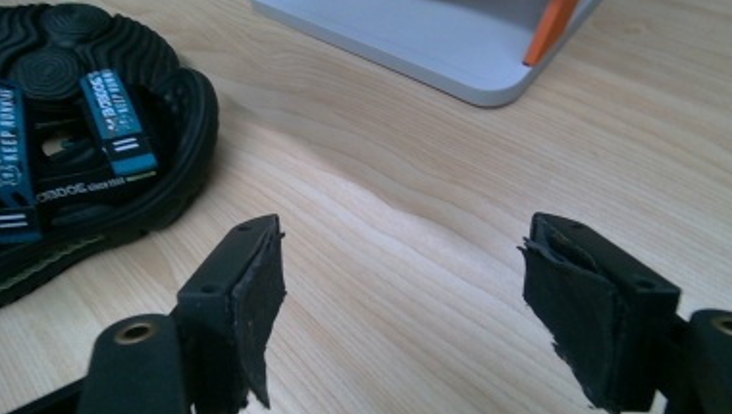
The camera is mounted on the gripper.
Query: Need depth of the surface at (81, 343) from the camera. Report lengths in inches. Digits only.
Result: 8.3
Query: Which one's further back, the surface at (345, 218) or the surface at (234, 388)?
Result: surface at (345, 218)
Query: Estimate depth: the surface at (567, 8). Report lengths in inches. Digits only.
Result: 9.0
